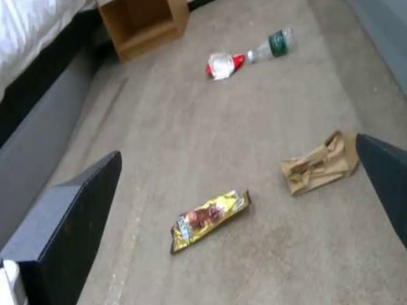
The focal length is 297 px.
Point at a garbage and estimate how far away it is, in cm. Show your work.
Pixel: (209, 220)
Edges: (171, 236), (249, 196)
Size in pixels = √((249 − 171)² + (236 − 196)²) = 88 px
Real size ≈ 20.2 cm
Depth = focal length × real size ÷ size in pixels = 297 × 20.2 ÷ 88 = 68.2 cm
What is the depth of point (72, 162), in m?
1.189
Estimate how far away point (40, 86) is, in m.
1.265
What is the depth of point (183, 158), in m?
0.923
